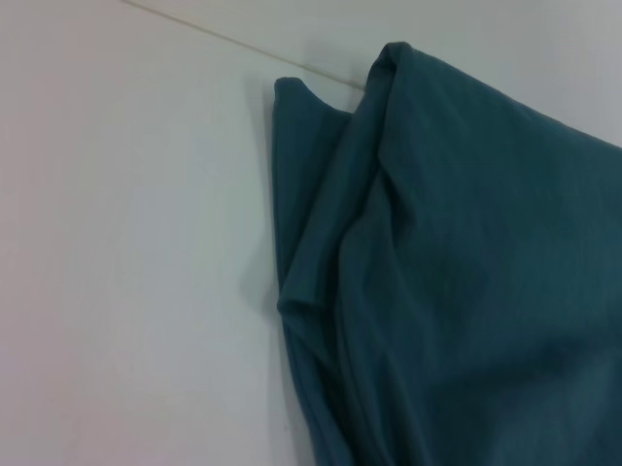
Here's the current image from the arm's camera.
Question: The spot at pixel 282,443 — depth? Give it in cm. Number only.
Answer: 19.6

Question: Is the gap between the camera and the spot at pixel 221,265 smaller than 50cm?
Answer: yes

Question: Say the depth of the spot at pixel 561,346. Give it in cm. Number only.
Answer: 25.7

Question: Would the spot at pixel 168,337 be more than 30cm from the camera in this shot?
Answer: no

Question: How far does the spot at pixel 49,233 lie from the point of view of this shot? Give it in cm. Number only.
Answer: 19.7

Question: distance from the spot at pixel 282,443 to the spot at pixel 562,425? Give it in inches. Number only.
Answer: 4.7

